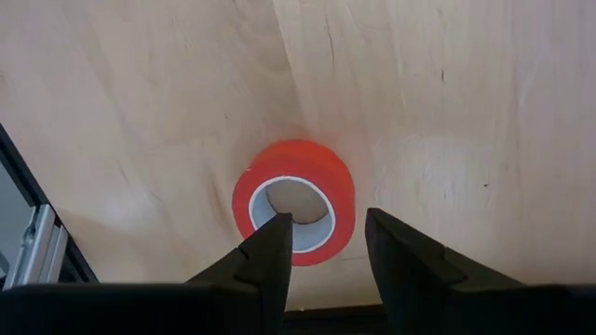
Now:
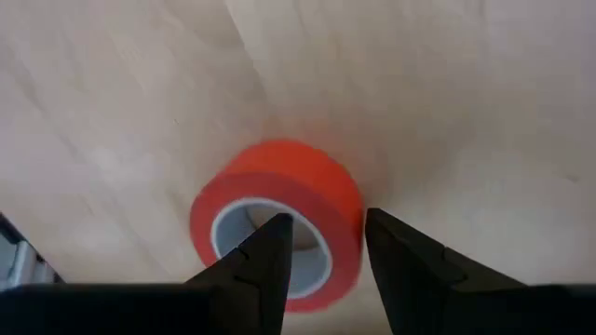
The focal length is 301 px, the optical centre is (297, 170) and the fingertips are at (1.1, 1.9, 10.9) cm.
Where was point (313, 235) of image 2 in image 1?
[325, 204]
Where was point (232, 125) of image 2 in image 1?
[267, 124]
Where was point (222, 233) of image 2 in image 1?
[256, 204]
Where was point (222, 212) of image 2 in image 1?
[259, 187]
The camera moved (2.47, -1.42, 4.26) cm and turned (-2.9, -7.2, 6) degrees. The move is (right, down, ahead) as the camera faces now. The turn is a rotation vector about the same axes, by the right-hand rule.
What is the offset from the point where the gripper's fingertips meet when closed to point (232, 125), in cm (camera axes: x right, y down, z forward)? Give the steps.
Same point in image 1: (267, 124)
Lens distortion: small
Without the rotation = (267, 124) rotated by (2.9, 7.2, -6) degrees = (299, 110)
Disparity in x = 299 − 232 = 67 px
Pixels from centre = 299 − 297 = 2 px
Depth = (focal length × move right − pixels from centre × move ahead) / disparity = (301 × 2.47 − 2 × 4.26) / 67 = (743.47 − 8.52) / 67 = 734.95 / 67 = 11.0 cm
Right of the camera = (x − centre x) × depth / focal length = (232 − 297) × 11.0 / 301 = -2.4 cm
Down from the camera = (y − centre y) × depth / focal length = (125 − 170) × 11.0 / 301 = -1.6 cm
Offset = (right, down, depth) − fingertips = (-2.4, -1.6, 11.0) − (1.1, 1.9, 10.9) = (-3.5, -3.5, 0.1) cm
Between the fingers? no
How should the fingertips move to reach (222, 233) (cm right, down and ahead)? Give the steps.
Same point in image 1: (256, 204)
Lens distortion: small
Without the rotation = (256, 204) rotated by (2.9, 7.2, -6) degrees = (297, 191)
Disparity in x = 297 − 222 = 75 px
Pixels from centre = 297 − 297 = 0 px
Depth = (focal length × move right − pixels from centre × move ahead) / disparity = (301 × 2.47 − 0 × 4.26) / 75 = (743.47 − 0) / 75 = 743.47 / 75 = 9.9 cm
Right of the camera = (x − centre x) × depth / focal length = (222 − 297) × 9.9 / 301 = -2.5 cm
Down from the camera = (y − centre y) × depth / focal length = (233 − 170) × 9.9 / 301 = 2.1 cm
Offset = (right, down, depth) − fingertips = (-2.5, 2.1, 9.9) − (1.1, 1.9, 10.9) = (-3.6, 0.2, -1.0) cm
Between the fingers? maybe
